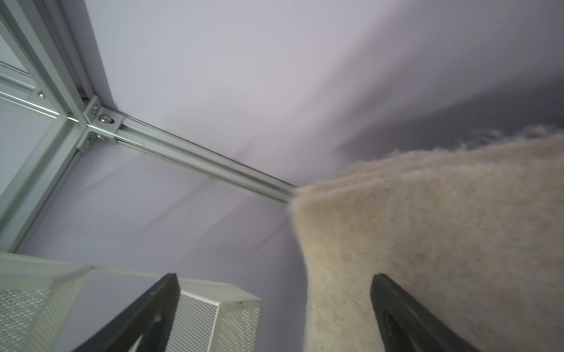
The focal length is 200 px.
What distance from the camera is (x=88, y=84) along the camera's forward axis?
23.3cm

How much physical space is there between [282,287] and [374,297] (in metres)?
0.301

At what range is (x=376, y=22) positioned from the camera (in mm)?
130

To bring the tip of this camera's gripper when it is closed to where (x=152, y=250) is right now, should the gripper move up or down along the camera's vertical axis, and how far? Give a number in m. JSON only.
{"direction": "down", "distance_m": 0.051}

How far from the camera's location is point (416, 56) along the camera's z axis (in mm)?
143

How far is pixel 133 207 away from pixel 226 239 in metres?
0.142

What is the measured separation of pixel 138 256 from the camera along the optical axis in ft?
0.873

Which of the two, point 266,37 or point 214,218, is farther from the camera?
point 214,218

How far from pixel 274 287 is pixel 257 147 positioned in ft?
0.777

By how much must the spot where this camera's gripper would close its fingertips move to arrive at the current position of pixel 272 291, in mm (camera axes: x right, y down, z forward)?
(-11, 146, 254)

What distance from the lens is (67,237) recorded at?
9.42 inches

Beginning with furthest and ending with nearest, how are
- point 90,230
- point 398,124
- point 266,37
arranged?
1. point 90,230
2. point 398,124
3. point 266,37

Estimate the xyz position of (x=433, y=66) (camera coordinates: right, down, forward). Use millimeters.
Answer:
(115, -75, 146)

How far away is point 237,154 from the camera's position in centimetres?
33.2

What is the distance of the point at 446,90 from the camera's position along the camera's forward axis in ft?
0.525

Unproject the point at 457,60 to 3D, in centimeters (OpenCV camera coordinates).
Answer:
(12.6, -7.5, 13.9)

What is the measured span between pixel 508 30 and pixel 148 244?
39.8 centimetres

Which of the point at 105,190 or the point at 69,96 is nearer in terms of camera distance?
the point at 69,96

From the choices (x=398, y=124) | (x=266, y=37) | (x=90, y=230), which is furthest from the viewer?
(x=90, y=230)

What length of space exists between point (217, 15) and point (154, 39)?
70 mm

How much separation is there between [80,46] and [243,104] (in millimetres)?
162

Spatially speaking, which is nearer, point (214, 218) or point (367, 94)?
point (367, 94)

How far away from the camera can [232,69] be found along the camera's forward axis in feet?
0.605

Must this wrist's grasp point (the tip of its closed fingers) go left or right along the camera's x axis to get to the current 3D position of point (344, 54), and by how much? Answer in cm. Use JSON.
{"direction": "right", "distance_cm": 5.0}

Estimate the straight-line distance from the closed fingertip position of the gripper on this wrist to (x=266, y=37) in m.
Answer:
0.160

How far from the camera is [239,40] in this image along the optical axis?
0.159 metres

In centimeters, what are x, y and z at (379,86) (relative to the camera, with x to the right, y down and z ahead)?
(8.7, -7.0, 16.9)
